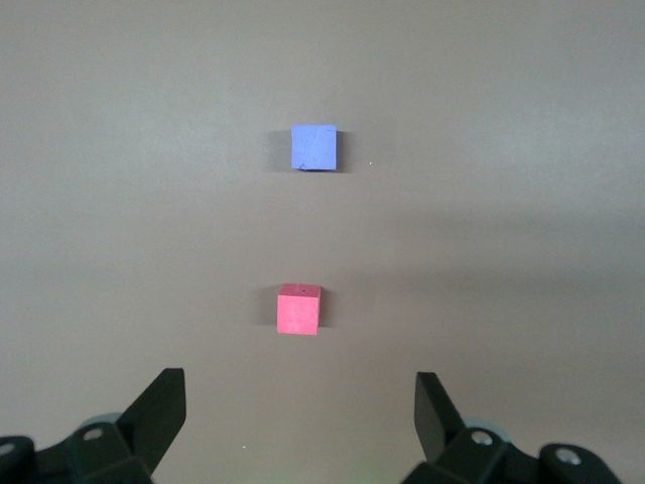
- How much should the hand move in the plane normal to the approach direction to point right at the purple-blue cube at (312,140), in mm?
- Left by 8 mm, up by 173 mm.
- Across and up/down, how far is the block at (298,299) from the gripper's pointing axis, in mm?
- Left by 30 mm, down by 52 mm.
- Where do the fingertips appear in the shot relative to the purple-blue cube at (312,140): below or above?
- Below.
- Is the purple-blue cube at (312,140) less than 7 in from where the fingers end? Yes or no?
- No.
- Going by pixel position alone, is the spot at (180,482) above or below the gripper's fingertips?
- Below.
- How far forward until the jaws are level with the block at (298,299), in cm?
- ~40.8 cm.
